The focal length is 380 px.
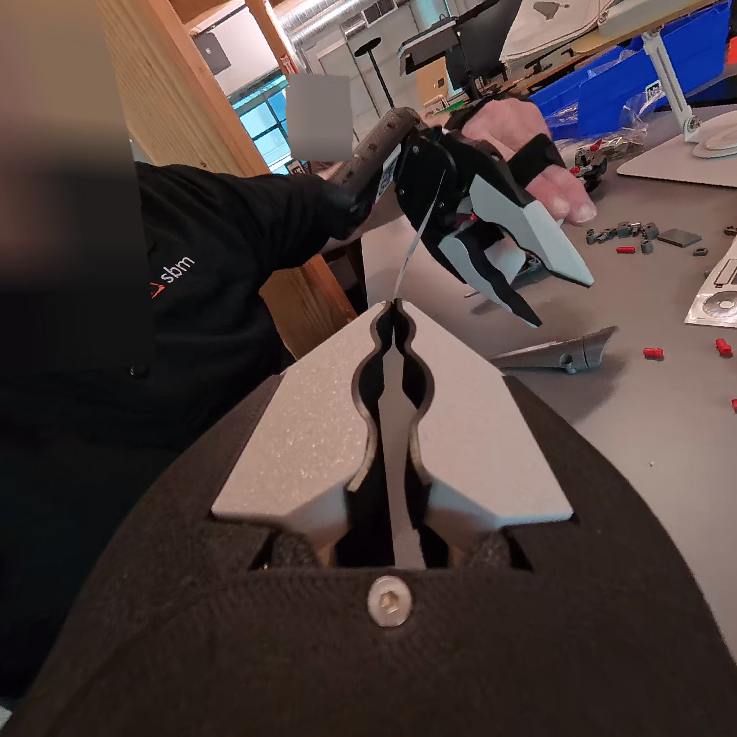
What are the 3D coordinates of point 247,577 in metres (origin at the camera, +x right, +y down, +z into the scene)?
(-0.016, 0.028, 0.056)

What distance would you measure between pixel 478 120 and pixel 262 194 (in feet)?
0.91

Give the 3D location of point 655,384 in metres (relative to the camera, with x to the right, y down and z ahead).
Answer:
(0.172, 0.009, 0.216)

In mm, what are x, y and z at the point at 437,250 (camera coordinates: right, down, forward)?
(59, -100, 307)

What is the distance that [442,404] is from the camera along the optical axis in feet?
0.28

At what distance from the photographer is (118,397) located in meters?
0.29

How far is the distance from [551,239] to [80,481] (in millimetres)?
338

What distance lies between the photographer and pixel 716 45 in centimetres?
55.2

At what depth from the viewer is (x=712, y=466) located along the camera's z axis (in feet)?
0.56

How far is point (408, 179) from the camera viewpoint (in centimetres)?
28.1

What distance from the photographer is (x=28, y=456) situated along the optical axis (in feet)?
0.83

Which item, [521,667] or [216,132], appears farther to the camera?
[216,132]

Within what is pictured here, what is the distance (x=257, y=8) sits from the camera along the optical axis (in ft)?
13.38

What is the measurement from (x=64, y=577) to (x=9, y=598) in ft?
0.08

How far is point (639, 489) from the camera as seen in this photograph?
0.18 meters

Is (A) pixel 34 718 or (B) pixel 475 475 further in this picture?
(B) pixel 475 475

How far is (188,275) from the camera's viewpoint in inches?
14.37

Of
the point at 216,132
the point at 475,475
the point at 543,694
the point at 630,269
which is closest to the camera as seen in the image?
the point at 543,694

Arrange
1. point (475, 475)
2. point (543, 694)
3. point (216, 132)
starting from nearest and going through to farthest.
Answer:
point (543, 694) < point (475, 475) < point (216, 132)

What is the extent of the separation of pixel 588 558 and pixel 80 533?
30.1cm

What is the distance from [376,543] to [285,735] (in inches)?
8.61

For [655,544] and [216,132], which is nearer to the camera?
[655,544]

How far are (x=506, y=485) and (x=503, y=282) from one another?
0.797ft
